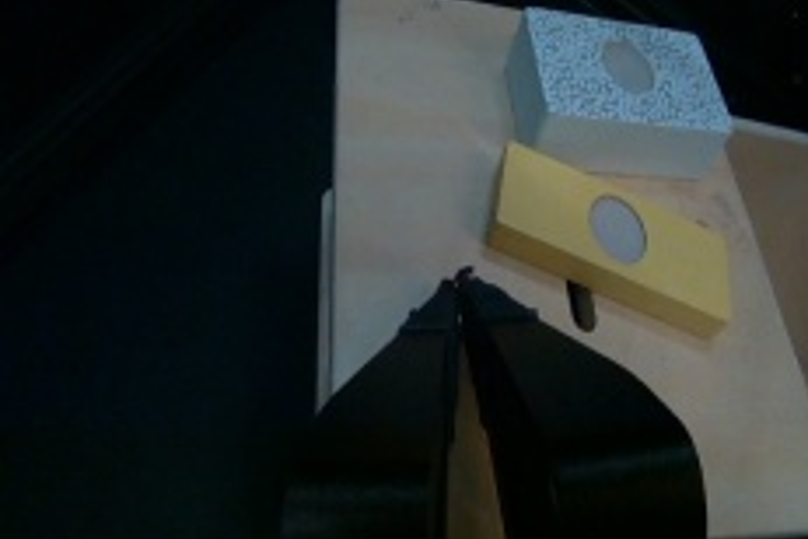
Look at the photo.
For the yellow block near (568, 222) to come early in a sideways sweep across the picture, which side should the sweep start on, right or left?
Right
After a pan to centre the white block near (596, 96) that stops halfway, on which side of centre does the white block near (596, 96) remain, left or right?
Right
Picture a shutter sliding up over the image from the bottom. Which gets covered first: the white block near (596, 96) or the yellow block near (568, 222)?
The yellow block
